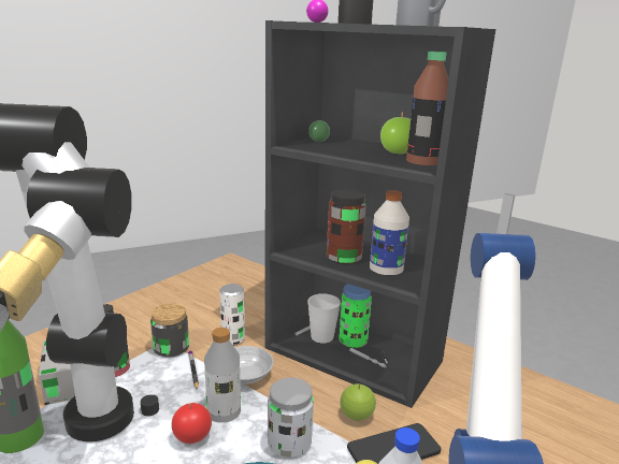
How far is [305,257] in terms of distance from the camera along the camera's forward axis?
106.3cm

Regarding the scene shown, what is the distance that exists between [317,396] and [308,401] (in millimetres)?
181

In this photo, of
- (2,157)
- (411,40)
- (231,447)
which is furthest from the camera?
(411,40)

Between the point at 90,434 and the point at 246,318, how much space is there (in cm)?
47.8

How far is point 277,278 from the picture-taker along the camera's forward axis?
1.118 m

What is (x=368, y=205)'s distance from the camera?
1124 mm

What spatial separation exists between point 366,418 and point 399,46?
27.49 inches

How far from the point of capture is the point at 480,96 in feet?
2.969

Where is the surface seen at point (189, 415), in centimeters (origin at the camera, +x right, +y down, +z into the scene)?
(-20.2, 30.9, 86.5)

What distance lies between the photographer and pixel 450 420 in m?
0.964

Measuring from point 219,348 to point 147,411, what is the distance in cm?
19.5

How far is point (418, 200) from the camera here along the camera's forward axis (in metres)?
1.057

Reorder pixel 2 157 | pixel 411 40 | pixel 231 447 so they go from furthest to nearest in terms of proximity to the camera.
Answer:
pixel 411 40
pixel 231 447
pixel 2 157

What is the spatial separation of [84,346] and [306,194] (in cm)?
54.6

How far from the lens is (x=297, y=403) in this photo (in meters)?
0.825

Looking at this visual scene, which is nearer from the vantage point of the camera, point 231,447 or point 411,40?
point 231,447

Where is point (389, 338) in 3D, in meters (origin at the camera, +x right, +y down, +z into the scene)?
(0.186, 0.248, 1.193)

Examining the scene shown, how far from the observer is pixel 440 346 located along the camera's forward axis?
108.1 centimetres

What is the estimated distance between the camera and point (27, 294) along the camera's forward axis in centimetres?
58.3

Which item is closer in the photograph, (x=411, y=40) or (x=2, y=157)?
(x=2, y=157)

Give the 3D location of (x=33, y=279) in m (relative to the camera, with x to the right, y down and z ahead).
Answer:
(-0.306, 0.053, 0.573)

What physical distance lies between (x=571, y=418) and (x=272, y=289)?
63.8 cm
